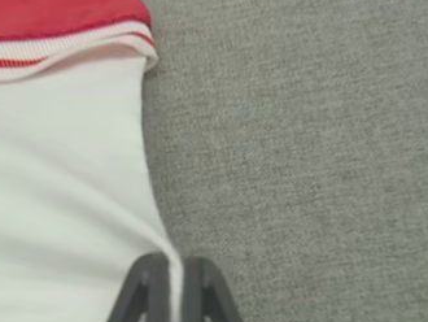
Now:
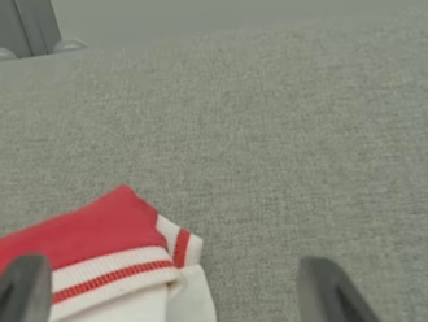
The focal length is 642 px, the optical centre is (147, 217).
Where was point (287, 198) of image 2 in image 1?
out of view
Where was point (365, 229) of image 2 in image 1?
out of view
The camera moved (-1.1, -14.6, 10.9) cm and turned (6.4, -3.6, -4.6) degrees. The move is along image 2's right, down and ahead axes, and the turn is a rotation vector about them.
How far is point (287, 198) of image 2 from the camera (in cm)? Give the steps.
In image 1: out of view, so can't triangulate
Depth ≈ 21.6 cm
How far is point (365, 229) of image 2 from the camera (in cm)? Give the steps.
In image 1: out of view, so can't triangulate
Depth ≈ 19.8 cm
